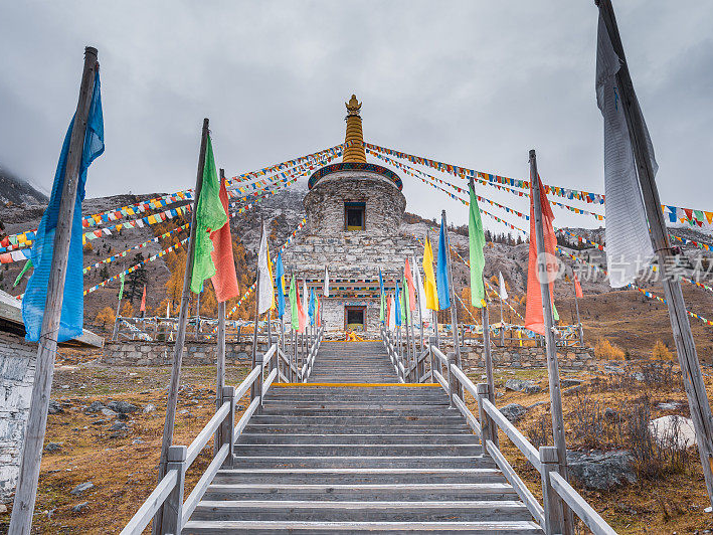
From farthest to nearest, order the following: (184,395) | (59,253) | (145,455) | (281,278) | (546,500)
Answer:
(184,395)
(281,278)
(145,455)
(546,500)
(59,253)

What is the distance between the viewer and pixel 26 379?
21.4 feet

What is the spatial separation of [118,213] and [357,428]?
591 cm

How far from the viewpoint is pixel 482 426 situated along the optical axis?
249 inches

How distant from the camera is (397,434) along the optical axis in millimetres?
6785

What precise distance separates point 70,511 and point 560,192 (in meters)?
10.0

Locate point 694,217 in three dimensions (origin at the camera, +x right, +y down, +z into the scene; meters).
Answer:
(6.13, -0.90, 8.13)

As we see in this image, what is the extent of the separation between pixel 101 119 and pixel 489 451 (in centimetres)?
596

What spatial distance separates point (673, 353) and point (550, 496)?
3380 cm

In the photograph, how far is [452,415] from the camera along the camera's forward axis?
7.52 m

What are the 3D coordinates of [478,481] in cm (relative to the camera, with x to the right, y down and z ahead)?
(152, 267, 559)

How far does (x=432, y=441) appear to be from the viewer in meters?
6.67

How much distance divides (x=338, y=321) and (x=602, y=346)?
21.8 m

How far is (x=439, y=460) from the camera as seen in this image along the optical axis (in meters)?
6.09

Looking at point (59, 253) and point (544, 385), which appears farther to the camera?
point (544, 385)

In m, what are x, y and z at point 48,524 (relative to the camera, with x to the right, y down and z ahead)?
(-3.96, 3.31, 5.76)

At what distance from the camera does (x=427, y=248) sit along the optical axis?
1143 cm

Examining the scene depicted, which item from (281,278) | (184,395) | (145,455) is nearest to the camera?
(145,455)

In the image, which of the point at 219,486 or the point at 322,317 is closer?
the point at 219,486

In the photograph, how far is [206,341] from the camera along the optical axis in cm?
1856

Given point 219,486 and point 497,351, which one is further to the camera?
point 497,351

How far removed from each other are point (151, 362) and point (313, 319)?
675cm

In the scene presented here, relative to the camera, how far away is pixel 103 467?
7.99 metres
